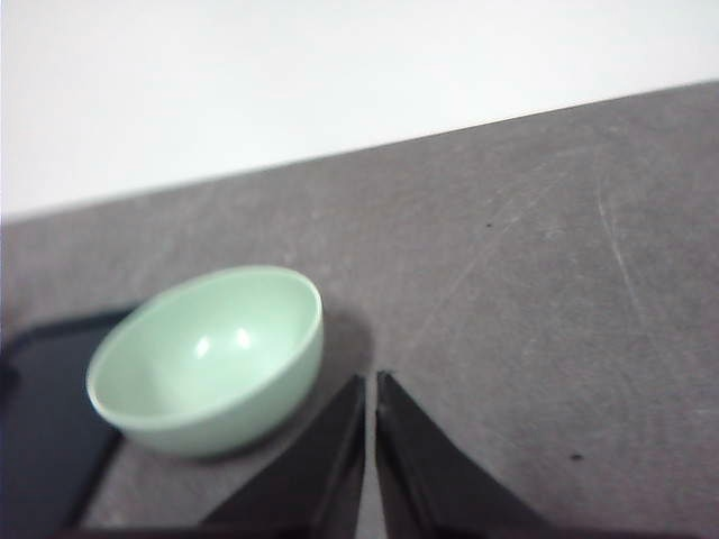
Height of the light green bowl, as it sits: 5.6 centimetres
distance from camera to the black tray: 31.9 centimetres
